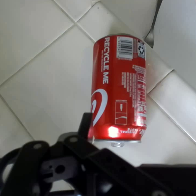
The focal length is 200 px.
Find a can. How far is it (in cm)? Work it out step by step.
Location: (118, 87)
Endpoints: (91, 88), (146, 92)
Span in the image = √((146 - 91)² + (92 - 88)²) = 55 px
Physical span ≈ 6.2 cm
Distance = focal length × physical span / span in the image = 200 × 6.2 / 55 = 22.5 cm
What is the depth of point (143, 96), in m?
0.219
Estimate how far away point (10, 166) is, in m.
0.270
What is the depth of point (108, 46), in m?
0.222
